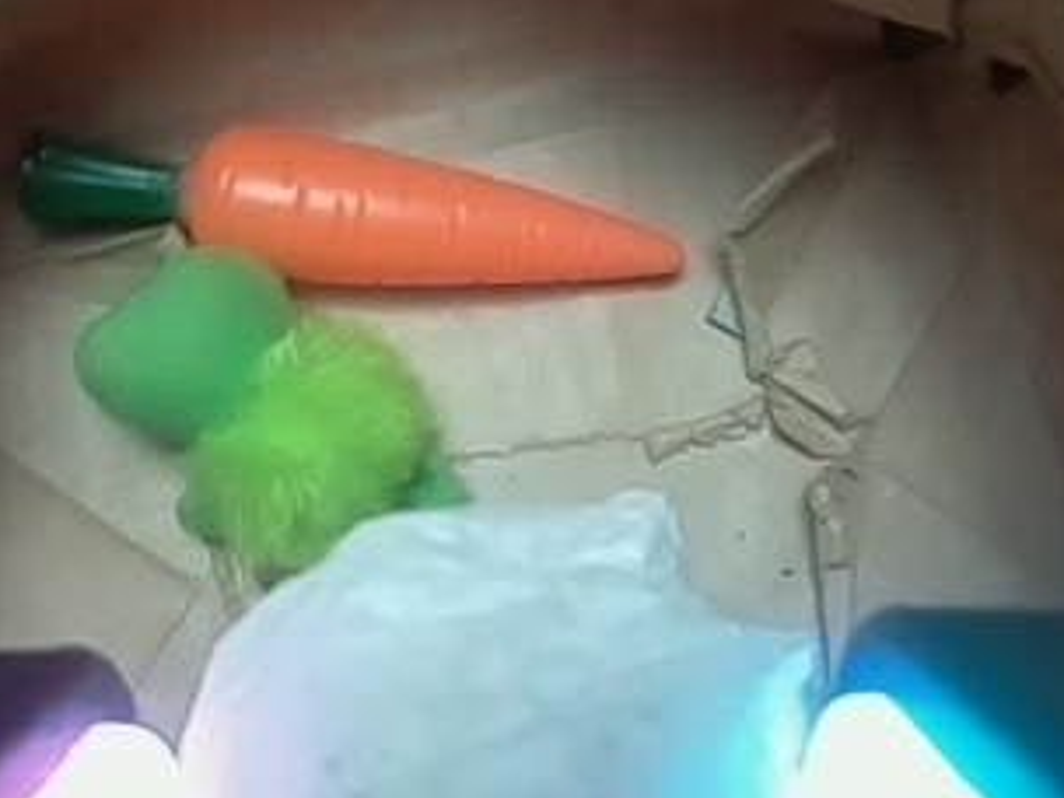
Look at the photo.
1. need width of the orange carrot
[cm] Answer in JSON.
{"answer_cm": 2.8}
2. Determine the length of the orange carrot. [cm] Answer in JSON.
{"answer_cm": 10.4}
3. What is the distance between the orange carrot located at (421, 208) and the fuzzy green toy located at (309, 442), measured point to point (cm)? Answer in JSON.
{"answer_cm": 5.8}
